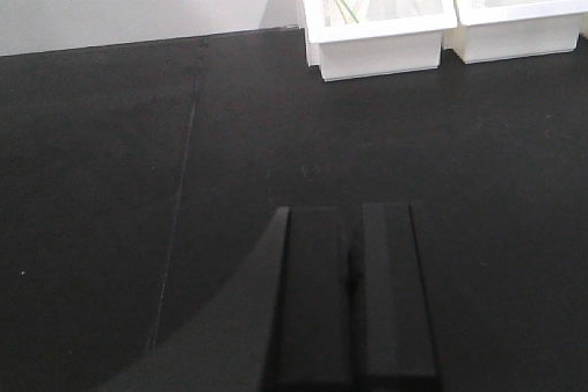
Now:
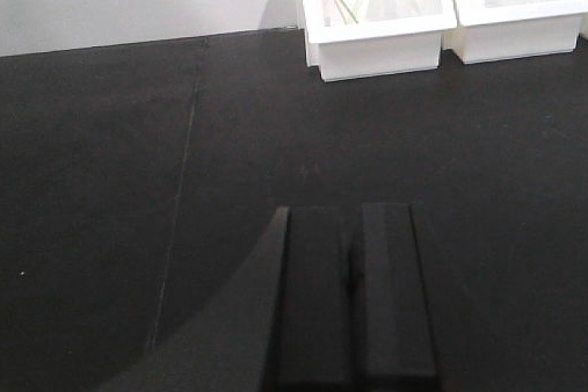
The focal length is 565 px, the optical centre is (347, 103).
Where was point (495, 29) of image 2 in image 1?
[496, 28]
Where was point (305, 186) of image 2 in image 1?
[305, 185]
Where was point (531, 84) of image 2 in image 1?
[532, 83]
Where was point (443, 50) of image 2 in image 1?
[444, 50]
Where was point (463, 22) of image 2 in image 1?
[463, 22]
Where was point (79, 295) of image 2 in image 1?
[79, 294]
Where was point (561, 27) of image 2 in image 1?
[562, 26]
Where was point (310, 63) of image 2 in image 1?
[310, 62]
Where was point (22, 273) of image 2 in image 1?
[22, 273]
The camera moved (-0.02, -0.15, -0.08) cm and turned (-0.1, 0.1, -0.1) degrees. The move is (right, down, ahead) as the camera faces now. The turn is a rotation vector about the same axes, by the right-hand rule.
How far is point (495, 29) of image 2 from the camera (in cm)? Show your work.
Match in image 1: (496, 28)
Lens distortion: small
Without the rotation = (496, 28) rotated by (0.1, -0.1, 0.1) degrees = (495, 27)
Disparity in y = 27 - 29 = -2 px, too small to triangulate
Estimated depth ~ 61.0 cm
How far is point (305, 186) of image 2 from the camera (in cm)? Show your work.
Match in image 1: (305, 185)
Lens distortion: small
Without the rotation = (305, 185) rotated by (0.1, -0.1, 0.1) degrees = (304, 184)
Disparity in y = 184 - 186 = -2 px, too small to triangulate
Estimated depth ~ 44.4 cm
